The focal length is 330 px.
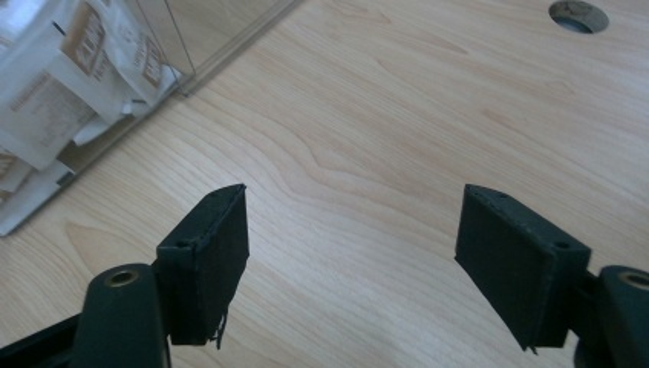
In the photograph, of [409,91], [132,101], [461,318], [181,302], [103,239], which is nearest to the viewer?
[181,302]

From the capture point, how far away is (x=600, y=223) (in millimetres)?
198

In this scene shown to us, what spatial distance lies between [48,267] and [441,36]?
0.326m

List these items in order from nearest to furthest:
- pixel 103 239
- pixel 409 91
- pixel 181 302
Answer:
pixel 181 302
pixel 103 239
pixel 409 91

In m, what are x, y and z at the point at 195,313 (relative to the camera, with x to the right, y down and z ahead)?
(-0.027, 0.027, 0.069)

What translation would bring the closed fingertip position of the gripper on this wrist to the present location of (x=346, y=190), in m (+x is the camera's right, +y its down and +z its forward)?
(0.006, -0.002, 0.098)

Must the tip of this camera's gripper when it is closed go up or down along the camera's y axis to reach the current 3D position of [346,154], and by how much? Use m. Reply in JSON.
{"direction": "up", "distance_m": 0.026}

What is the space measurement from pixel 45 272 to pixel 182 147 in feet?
0.343

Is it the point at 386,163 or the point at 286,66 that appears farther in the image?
the point at 286,66

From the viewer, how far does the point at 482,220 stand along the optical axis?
0.288 ft

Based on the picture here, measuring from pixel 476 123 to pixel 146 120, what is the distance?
23.7cm

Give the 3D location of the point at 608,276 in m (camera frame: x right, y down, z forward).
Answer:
(0.053, 0.017, 0.062)

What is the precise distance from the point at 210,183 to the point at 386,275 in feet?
0.402

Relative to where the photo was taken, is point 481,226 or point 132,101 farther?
point 132,101

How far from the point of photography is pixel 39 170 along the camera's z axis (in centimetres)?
19.2

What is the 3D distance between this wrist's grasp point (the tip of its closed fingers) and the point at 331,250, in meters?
0.086

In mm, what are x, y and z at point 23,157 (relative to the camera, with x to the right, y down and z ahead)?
(-163, -14, 180)

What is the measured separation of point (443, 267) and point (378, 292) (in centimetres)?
3.9

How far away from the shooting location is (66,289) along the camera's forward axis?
7.16 inches

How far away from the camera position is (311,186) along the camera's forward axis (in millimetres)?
212

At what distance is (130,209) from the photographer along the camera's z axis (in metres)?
0.205

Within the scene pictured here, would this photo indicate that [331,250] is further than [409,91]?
No

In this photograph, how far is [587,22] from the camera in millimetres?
303

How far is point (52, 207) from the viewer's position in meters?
0.205

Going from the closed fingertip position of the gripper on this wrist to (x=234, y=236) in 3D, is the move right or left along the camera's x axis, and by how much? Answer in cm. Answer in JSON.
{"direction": "left", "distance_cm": 3.3}

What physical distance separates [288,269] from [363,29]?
0.215m

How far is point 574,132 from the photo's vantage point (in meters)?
0.232
